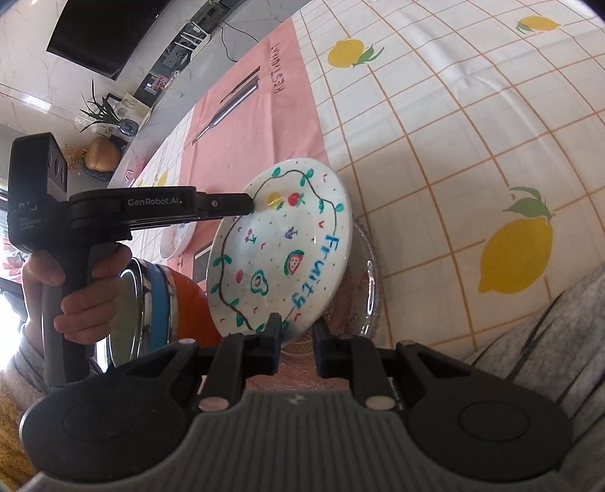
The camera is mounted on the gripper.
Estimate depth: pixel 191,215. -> Roughly 174 millimetres.
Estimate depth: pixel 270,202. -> Roughly 209 millimetres.
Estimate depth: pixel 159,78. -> Roughly 1638 millimetres.
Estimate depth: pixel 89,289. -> Roughly 159 millimetres.
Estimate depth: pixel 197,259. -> Roughly 335 millimetres.
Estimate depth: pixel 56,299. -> Roughly 142 millimetres.
